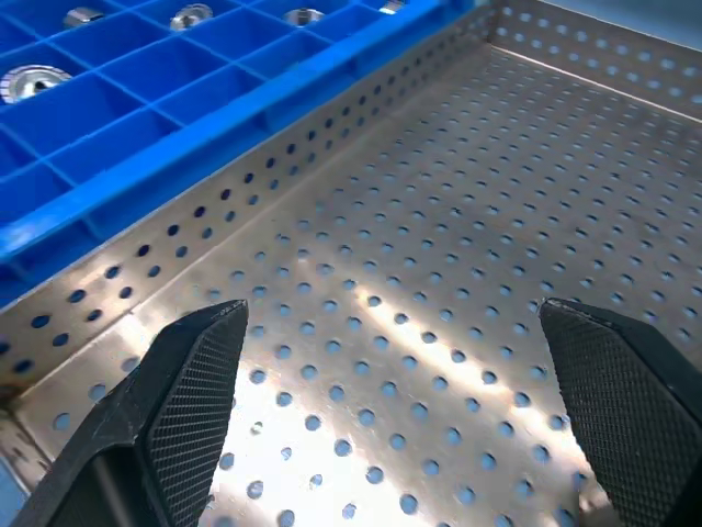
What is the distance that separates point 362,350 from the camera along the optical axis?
8.12 inches

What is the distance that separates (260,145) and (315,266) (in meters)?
0.070

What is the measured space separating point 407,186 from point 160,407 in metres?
0.235

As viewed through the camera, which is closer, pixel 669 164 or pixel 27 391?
pixel 27 391

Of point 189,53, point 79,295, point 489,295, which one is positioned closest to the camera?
point 79,295

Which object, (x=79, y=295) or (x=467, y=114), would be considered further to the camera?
(x=467, y=114)

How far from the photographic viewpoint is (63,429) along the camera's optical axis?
180 mm

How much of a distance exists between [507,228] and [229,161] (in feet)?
0.535

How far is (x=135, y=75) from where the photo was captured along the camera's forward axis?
272mm

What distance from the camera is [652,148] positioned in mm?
310

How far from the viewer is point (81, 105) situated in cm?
25.6

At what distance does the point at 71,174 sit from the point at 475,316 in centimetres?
21.9

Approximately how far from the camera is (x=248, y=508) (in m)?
0.165

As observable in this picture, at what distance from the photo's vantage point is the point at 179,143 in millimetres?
202

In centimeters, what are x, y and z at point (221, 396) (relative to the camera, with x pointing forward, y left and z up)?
(8.4, 2.4, -2.6)

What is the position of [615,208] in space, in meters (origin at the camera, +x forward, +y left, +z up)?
(0.270, -0.170, 0.034)

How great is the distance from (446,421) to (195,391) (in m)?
0.143

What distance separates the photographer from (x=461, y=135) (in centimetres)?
31.0

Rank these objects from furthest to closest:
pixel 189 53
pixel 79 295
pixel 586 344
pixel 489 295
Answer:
1. pixel 189 53
2. pixel 489 295
3. pixel 79 295
4. pixel 586 344

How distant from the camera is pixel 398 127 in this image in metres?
0.313

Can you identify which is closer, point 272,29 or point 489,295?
point 489,295

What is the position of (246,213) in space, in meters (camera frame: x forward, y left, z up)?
(0.247, 0.056, 0.028)

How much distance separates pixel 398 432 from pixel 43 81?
0.285 metres
